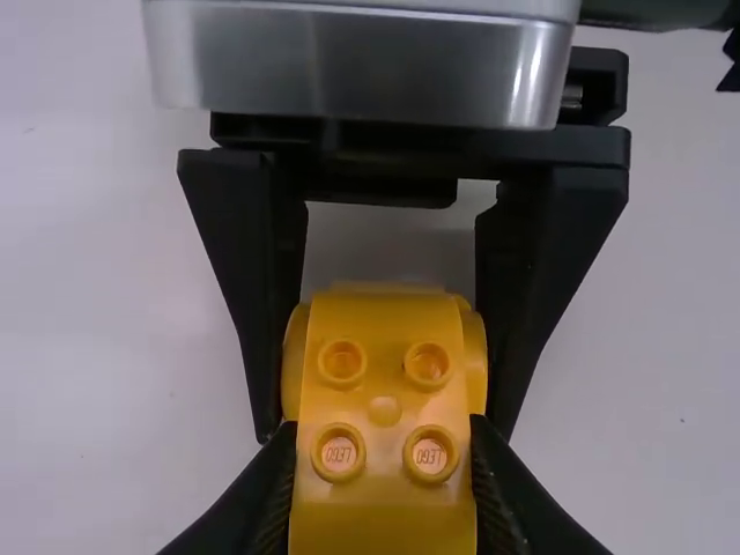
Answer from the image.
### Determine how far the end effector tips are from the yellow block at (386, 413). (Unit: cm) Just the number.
1.3

